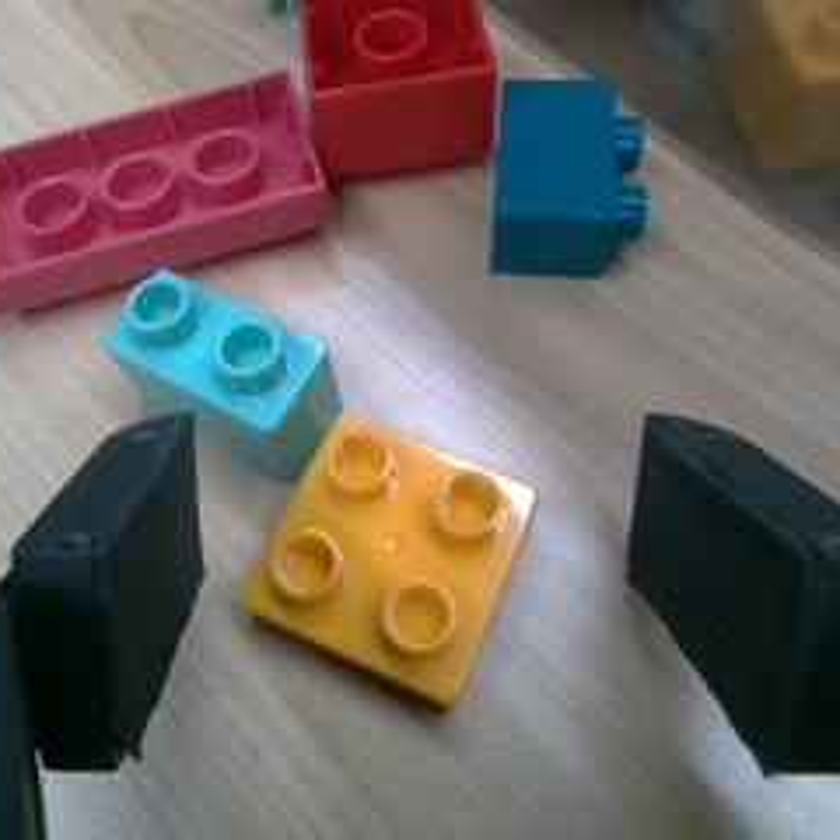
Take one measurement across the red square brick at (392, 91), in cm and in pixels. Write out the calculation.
True size ~ 3.2 cm
Edges: (309, 91), (495, 91)
Size in the image = 495 - 309 = 186 px
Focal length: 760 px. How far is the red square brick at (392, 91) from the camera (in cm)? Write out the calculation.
Distance from the camera = focal length * true size / size in the image = 760 * 3.2 / 186 = 13.1 cm
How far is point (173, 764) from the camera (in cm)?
10.3
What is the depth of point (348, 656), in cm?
9.8
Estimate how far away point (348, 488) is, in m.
0.103
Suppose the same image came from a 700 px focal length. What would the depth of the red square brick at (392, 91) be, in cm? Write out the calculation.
Distance from the camera = focal length * true size / size in the image = 700 * 3.2 / 186 = 12.0 cm
